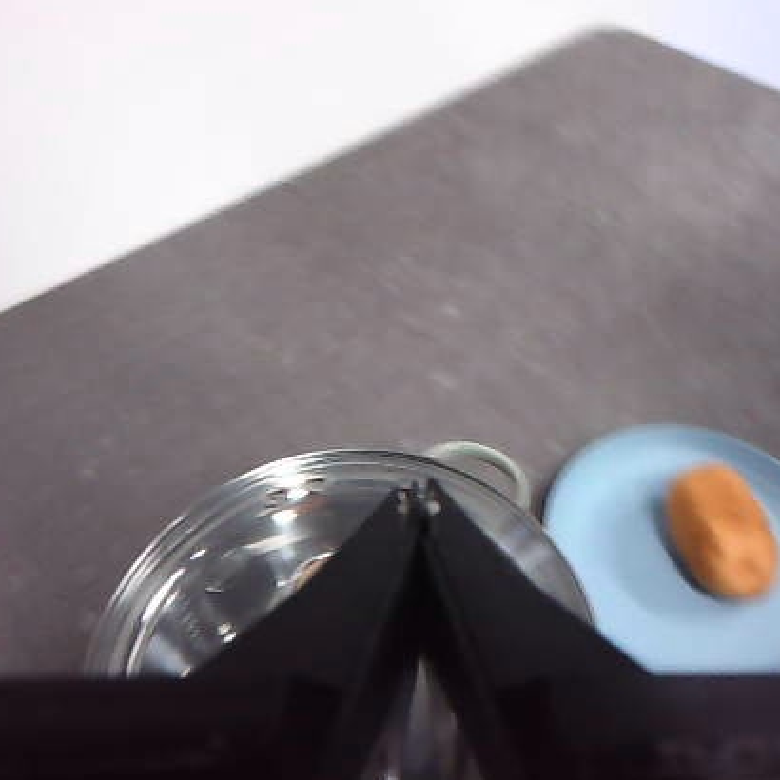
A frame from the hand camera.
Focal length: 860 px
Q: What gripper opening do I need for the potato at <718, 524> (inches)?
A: around 2.3 in
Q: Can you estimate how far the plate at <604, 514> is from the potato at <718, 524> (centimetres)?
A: around 8.9 cm
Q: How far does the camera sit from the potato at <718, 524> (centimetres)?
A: around 54.3 cm
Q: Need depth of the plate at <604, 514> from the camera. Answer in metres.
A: around 0.612 m
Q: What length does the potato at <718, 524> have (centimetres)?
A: around 8.8 cm
